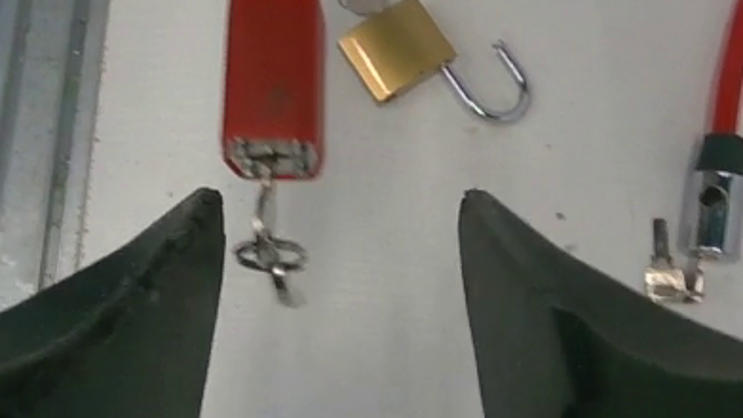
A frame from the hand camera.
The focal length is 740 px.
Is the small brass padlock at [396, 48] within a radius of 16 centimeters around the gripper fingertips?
No.
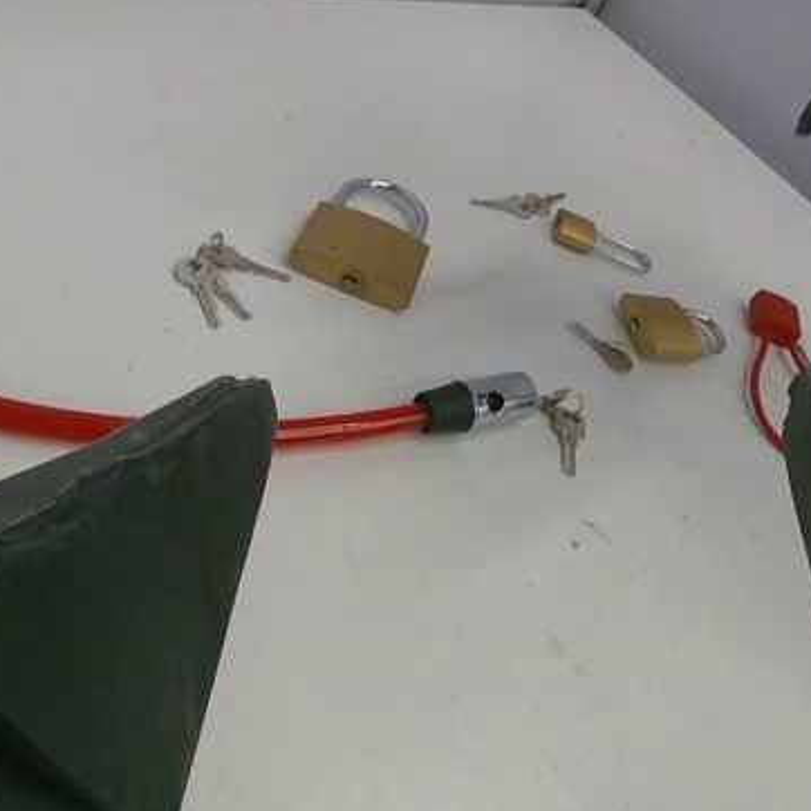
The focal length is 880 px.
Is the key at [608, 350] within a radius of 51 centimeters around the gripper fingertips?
Yes.
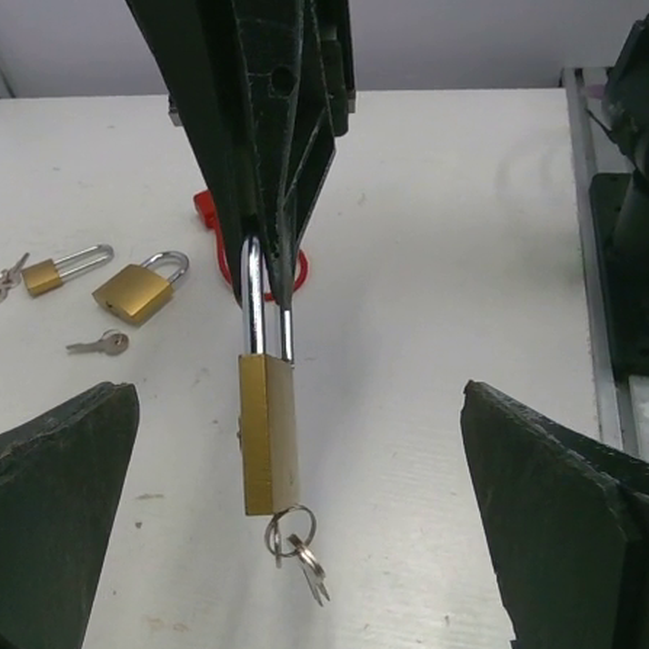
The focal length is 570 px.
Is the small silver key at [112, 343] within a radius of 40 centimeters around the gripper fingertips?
Yes.
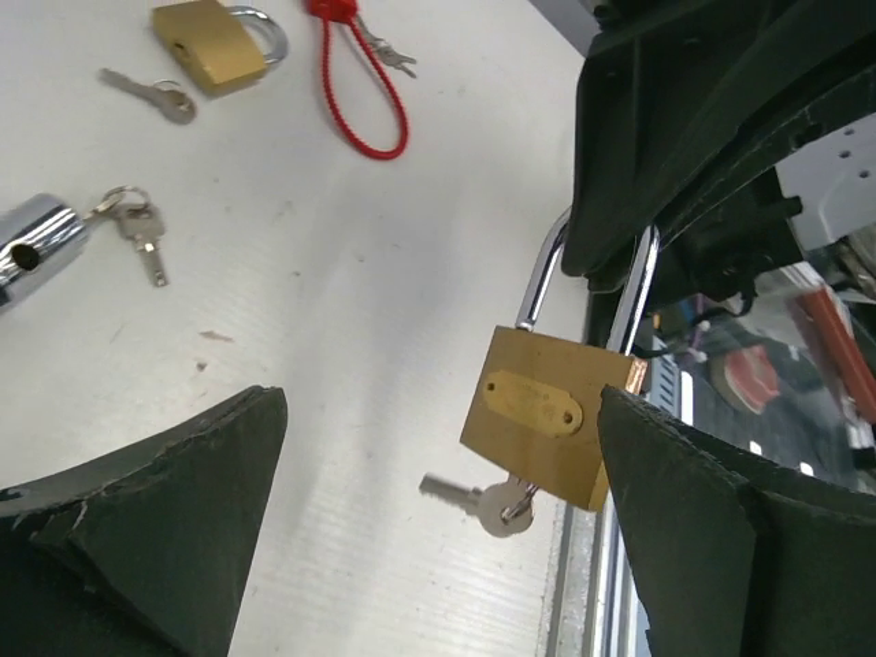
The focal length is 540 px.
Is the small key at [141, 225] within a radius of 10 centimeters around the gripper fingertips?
No.
